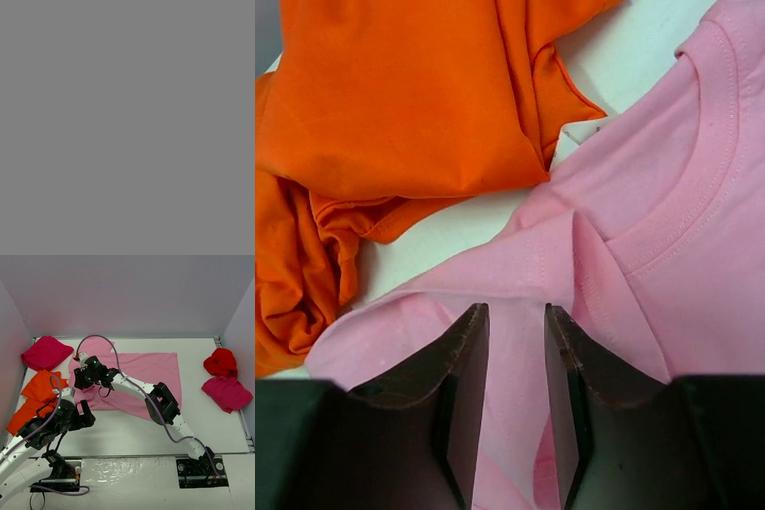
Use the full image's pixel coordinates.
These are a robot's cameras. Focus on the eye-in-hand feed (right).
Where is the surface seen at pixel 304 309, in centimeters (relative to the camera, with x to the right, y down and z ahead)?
(-12.3, 3.3, 25.1)

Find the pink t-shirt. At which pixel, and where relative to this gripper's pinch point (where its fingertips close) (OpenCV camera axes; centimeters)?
(731, 245), offset (9.7, -2.5, 3.6)

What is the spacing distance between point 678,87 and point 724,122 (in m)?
0.027

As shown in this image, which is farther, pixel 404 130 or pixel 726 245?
pixel 404 130

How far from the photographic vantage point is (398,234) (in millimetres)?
263

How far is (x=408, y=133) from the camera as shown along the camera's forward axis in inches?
8.35

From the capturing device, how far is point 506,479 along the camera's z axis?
21.5 centimetres

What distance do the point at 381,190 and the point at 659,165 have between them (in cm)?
14.0

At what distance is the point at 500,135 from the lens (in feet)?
0.642

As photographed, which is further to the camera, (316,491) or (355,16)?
(355,16)

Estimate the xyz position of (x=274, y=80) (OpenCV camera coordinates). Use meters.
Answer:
(-0.130, -0.097, 0.230)

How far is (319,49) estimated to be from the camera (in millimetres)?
226

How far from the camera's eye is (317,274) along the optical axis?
0.819ft

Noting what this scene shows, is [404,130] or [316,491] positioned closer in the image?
[316,491]

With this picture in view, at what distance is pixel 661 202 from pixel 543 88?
0.078 metres

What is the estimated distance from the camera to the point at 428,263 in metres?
0.253

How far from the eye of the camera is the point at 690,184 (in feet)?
0.632

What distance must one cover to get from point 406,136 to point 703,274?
15.8 cm
